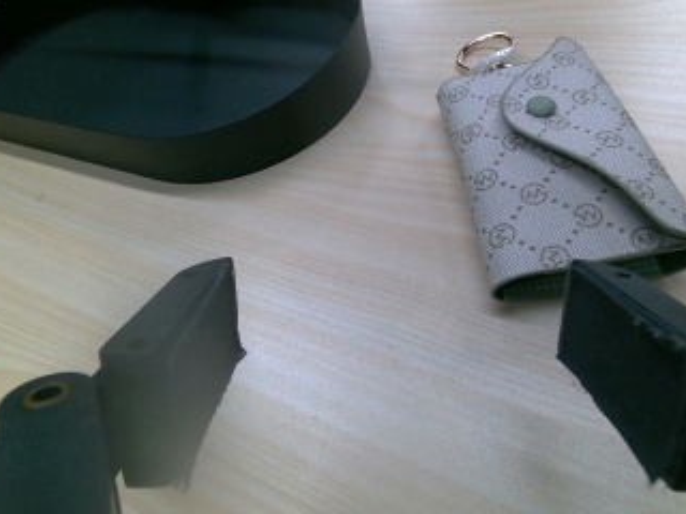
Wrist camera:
Operator: What's the camera's distance to the key pouch at (x=569, y=208) in m? Return JSON.
Robot: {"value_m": 0.15}
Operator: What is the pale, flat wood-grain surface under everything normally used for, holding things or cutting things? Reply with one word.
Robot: Holding
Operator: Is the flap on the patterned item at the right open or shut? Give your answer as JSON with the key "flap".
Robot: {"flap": "shut"}
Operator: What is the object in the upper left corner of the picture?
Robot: A black tray with rounded corners
